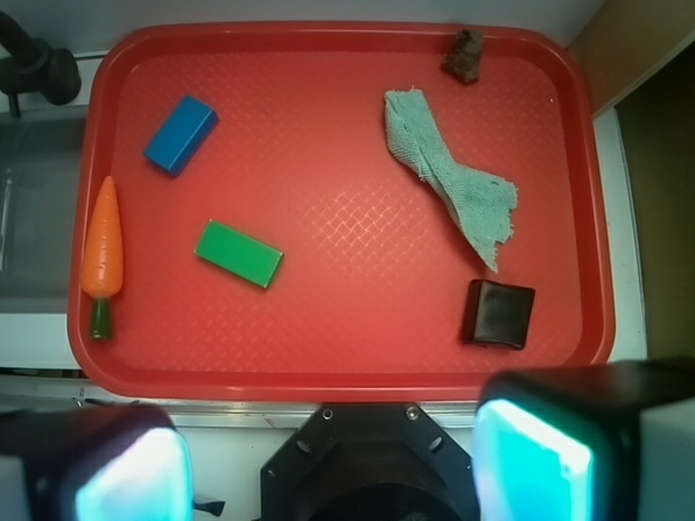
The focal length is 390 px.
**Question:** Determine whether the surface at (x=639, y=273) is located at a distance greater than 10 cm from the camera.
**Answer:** yes

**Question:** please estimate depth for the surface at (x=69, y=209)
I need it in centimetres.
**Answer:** 29.3

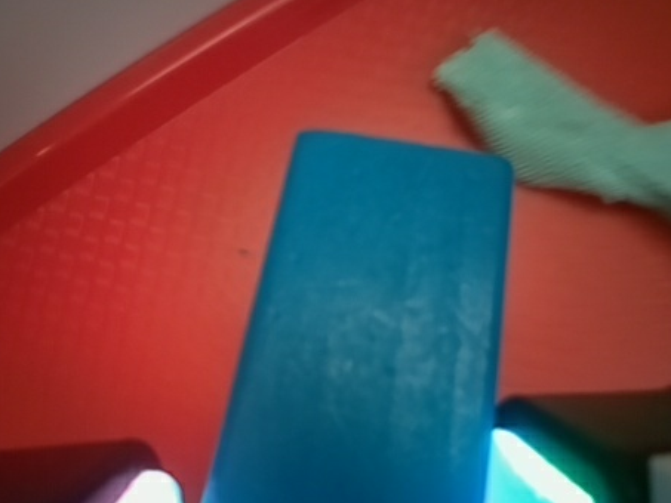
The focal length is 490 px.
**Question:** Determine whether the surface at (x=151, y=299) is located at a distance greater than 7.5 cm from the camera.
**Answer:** yes

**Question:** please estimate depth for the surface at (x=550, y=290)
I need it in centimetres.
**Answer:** 19.3

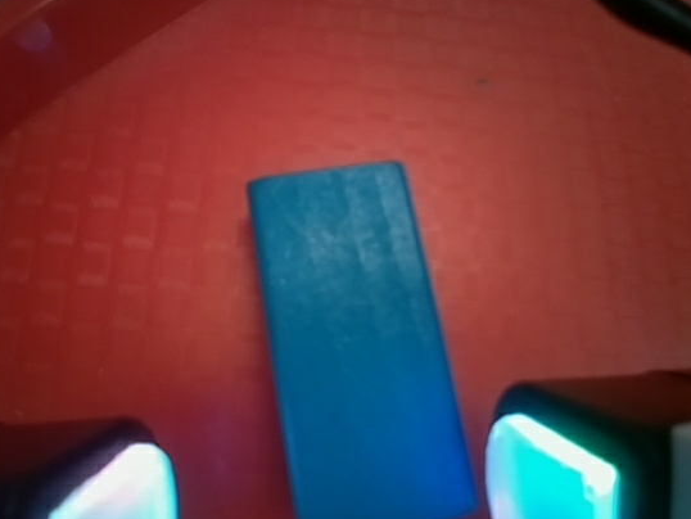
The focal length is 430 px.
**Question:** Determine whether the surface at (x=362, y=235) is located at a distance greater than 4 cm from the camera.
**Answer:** yes

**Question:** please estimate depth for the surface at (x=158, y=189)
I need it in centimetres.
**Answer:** 9.0

